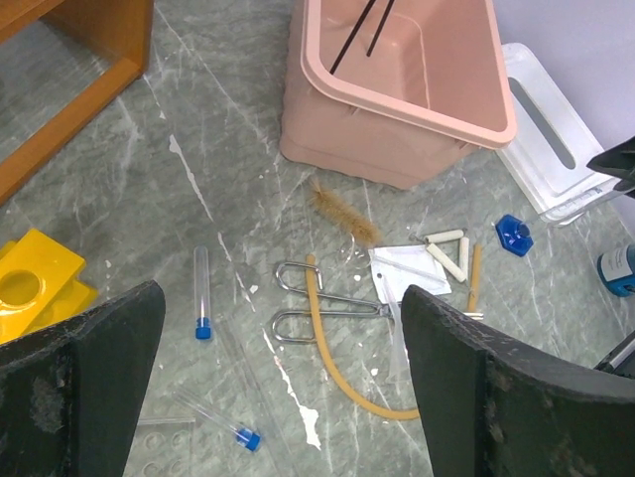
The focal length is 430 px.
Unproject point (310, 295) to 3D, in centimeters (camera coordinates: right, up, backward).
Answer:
(-0.8, -5.4, -40.8)

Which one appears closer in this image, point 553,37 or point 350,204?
point 350,204

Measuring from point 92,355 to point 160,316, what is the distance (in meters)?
0.05

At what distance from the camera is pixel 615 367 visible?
54.8cm

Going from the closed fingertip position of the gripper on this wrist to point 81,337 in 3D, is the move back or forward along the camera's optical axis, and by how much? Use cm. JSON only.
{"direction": "back", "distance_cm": 5.8}

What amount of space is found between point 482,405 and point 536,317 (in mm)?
506

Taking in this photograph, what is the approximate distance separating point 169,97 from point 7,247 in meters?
0.21

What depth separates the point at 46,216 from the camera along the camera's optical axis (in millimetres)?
351

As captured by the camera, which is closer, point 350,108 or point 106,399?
point 106,399

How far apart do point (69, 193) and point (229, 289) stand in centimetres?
16.4

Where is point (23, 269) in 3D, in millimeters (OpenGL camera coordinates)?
(-179, -19, -250)

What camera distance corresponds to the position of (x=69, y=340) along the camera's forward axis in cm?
8.8

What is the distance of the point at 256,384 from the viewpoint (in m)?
0.37

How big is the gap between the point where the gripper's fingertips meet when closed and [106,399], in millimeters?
64

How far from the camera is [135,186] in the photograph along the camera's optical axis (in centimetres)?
39.2

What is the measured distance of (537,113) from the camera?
2.199ft

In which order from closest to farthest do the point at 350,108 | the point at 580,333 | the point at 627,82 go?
the point at 350,108 → the point at 580,333 → the point at 627,82

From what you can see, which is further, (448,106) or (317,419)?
(448,106)

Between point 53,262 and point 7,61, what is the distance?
10.00 inches

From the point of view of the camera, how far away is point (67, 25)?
407 mm

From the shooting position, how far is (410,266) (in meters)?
0.47

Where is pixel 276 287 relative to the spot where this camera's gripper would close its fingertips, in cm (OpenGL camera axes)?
(-2.7, -2.9, -26.2)

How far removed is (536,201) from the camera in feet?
1.98

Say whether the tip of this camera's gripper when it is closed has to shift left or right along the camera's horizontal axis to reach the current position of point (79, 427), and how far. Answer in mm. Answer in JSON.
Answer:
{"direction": "left", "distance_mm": 39}

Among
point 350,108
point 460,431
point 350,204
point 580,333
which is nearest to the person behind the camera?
point 460,431

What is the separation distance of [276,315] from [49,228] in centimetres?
21.0

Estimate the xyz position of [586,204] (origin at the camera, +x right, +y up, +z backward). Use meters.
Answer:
(0.388, 0.049, -0.631)
